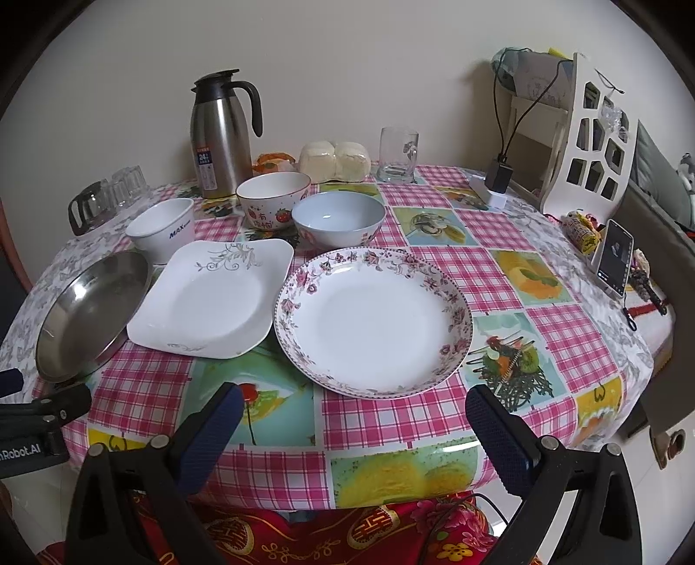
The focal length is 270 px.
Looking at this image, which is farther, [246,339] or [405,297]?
[405,297]

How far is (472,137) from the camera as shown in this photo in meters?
0.618

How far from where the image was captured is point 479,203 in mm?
481

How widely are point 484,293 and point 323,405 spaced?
22.7 centimetres

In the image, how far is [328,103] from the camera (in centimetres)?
53.1

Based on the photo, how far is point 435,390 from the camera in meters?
0.207

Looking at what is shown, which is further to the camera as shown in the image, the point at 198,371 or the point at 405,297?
the point at 405,297

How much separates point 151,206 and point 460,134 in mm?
855

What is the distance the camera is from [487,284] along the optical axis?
304mm

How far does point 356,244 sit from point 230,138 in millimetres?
374

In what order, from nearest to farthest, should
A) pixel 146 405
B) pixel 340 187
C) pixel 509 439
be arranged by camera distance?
pixel 509 439 → pixel 146 405 → pixel 340 187

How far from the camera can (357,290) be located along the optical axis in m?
0.278

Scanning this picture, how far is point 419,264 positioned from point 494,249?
169mm

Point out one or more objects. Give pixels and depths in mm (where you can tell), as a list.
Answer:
- floral-rimmed round plate (374, 322): 250 mm
- pale blue bowl (339, 220): 350 mm
- steel round plate (94, 311)
- phone (615, 261)
- steel thermos jug (222, 135): 392 mm
- white square bowl (161, 230): 275 mm

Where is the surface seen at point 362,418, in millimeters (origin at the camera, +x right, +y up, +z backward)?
(7, -84, -188)

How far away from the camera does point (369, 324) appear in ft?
0.818

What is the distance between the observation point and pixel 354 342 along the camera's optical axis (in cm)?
23.5

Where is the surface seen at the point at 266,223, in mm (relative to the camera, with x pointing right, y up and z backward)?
(-122, 118, -352)
